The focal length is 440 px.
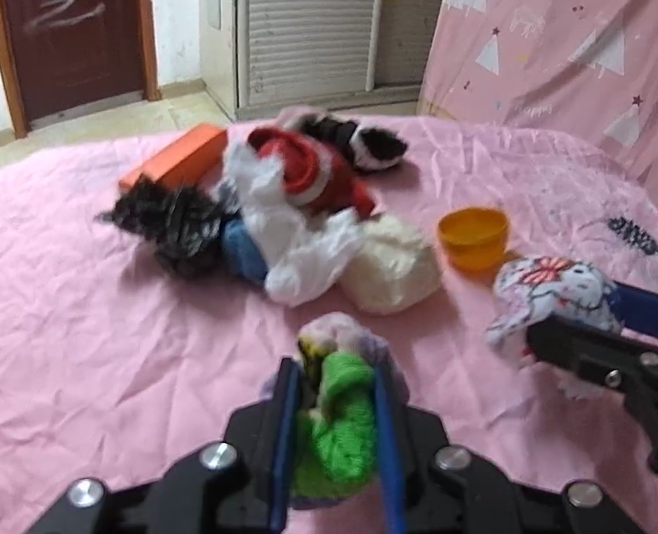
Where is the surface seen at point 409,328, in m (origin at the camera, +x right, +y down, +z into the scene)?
(0.038, 0.029, 0.205)

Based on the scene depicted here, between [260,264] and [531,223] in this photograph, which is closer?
[260,264]

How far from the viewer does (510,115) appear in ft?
4.738

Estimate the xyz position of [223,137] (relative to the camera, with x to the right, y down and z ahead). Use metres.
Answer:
(-0.076, -0.094, 0.299)

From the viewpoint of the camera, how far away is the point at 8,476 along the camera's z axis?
0.126 metres

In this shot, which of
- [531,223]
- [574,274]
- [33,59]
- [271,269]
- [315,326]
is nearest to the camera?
[315,326]

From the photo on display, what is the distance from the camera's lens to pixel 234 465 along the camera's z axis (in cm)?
7.4

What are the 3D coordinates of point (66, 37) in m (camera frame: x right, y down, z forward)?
(-1.425, -1.252, 1.809)

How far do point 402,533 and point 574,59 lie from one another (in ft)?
5.108

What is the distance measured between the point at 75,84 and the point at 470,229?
2.536 metres

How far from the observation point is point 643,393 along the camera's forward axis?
96 mm

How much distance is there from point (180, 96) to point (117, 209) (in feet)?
8.022

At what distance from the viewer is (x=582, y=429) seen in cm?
16.1

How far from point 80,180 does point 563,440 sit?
1.113 ft

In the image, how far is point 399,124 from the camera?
36.3 cm

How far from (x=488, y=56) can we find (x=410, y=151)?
1.420 meters

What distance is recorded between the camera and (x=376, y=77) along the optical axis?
2.309 m

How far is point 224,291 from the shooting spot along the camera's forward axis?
213 millimetres

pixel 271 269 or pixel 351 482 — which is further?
pixel 271 269

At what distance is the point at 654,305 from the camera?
0.143m

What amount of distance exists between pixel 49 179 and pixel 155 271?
15.4cm

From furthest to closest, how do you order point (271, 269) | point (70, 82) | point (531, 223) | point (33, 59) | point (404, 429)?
point (70, 82)
point (33, 59)
point (531, 223)
point (271, 269)
point (404, 429)
